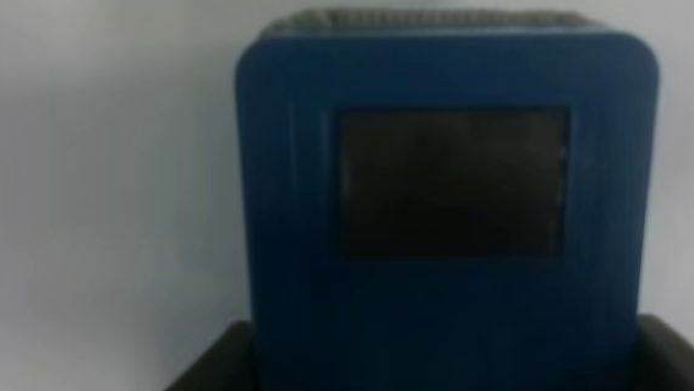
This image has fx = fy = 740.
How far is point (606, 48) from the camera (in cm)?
8.9
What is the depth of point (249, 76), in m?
0.088
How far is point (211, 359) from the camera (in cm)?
9.8
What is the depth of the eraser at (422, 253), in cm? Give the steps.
Real size ~ 5.0 cm
Edges: (249, 253), (641, 253)
Apparent size = 641 - 249 = 392 px
Depth = focal length * real size / apparent size = 740 * 5.0 / 392 = 9.4 cm
